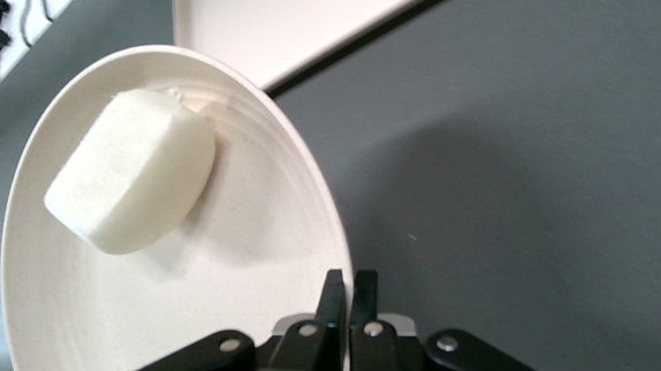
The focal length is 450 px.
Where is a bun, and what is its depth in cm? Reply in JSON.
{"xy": [134, 174], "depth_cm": 16.7}
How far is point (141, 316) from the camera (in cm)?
21.1
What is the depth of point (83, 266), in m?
0.219
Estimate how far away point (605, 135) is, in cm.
20.1
